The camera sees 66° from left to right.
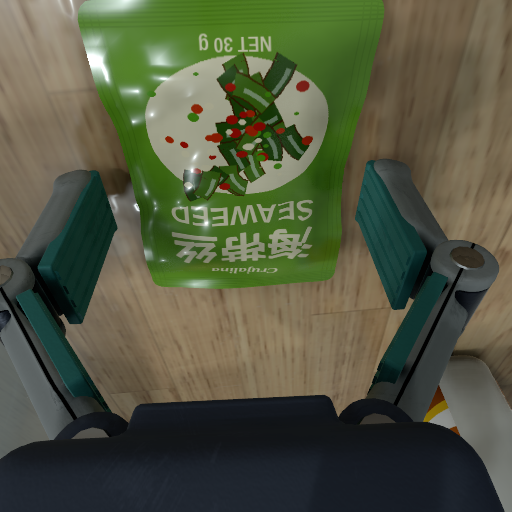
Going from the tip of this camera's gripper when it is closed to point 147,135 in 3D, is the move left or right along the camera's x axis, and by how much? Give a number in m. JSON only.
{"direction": "left", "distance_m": 0.027}

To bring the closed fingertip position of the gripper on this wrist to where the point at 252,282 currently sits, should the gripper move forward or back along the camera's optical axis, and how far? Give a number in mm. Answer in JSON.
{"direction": "forward", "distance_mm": 42}

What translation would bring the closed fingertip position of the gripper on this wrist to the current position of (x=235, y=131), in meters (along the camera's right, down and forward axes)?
(0.001, -0.019, -0.017)

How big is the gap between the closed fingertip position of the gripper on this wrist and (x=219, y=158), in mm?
16

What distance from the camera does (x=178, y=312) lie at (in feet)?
0.648

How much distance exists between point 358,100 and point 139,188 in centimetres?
7.7

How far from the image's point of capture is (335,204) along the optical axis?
0.150 meters

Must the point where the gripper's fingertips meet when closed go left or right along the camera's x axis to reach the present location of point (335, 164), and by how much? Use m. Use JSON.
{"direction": "right", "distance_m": 0.034}

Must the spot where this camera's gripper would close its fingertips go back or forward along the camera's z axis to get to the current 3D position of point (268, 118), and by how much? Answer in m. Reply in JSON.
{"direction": "back", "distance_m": 0.019}

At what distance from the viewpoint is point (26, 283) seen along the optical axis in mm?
93

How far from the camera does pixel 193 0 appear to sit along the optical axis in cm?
10.1

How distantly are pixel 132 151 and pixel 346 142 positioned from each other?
0.070 m

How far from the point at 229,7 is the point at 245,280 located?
105 mm

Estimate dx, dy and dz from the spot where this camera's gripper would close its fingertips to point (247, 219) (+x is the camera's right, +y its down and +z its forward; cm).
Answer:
(0.4, 0.5, 0.8)

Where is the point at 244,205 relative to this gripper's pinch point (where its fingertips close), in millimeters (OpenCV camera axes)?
(3, 1, 4)

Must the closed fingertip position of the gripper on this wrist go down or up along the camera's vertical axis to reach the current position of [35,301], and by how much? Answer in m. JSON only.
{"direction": "down", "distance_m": 0.029}

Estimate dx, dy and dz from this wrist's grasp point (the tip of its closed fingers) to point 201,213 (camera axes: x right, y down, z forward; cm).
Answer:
(-1.2, 0.4, 0.5)

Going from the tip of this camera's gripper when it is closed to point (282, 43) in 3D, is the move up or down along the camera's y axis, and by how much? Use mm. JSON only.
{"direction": "up", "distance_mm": 39}

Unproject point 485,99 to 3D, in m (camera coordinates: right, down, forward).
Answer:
(0.075, -0.051, 0.130)

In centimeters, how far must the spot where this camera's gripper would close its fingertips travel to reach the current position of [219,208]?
0.7
